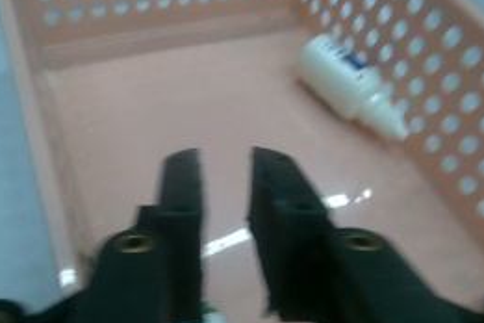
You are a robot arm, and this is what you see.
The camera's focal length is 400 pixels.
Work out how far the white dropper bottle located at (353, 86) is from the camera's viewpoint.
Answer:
23.8 cm
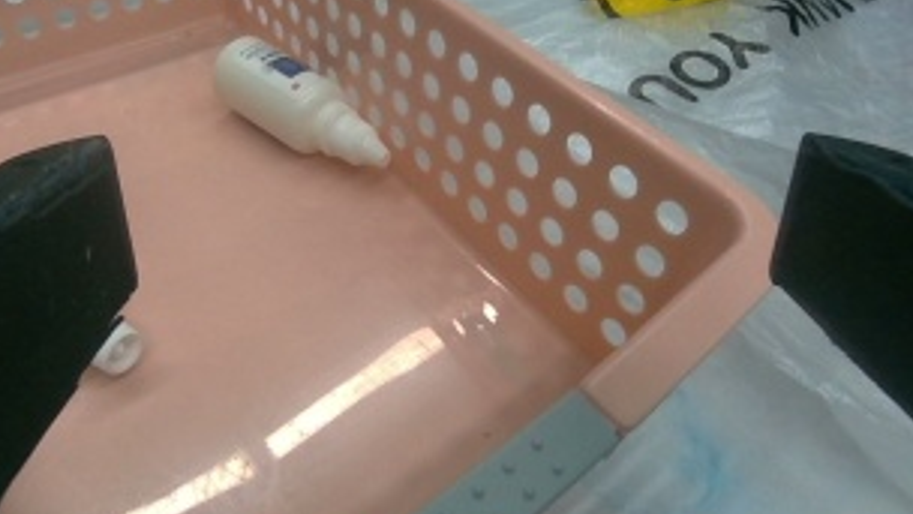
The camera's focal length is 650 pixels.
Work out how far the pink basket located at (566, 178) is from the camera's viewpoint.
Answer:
18.0 cm
